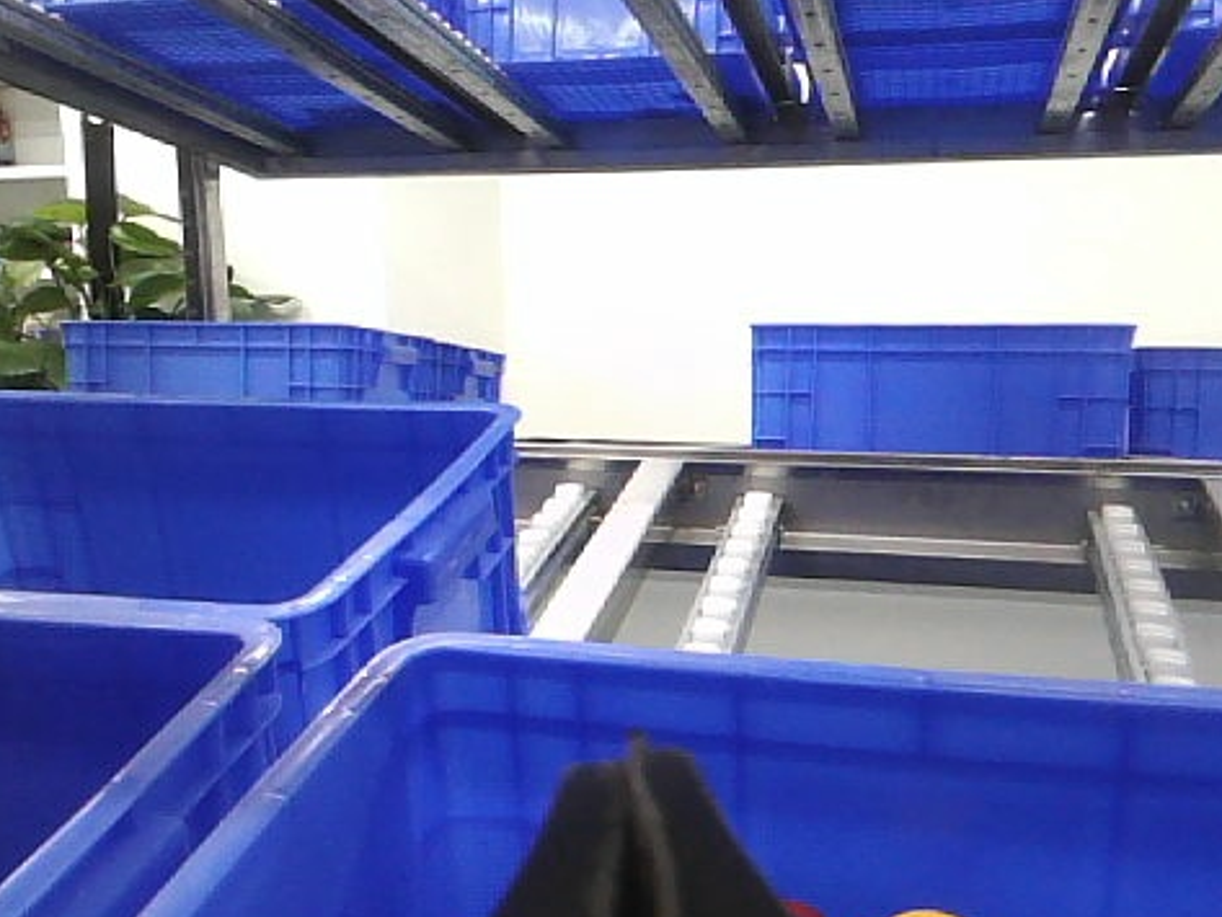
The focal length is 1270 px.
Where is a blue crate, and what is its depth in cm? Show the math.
Position in the image: (1039, 391)
Opposite edges: (755, 391), (1127, 391)
Size in pixels = 1127 − 755 = 372 px
Actual size ≈ 41.3 cm
Distance = focal length × actual size ÷ size in pixels = 1270 × 41.3 ÷ 372 = 141.0 cm
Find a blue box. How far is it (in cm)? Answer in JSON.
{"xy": [1194, 871], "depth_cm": 47.4}
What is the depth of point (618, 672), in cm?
50.2
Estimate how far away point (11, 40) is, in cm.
154.1
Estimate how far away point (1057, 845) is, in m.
0.483
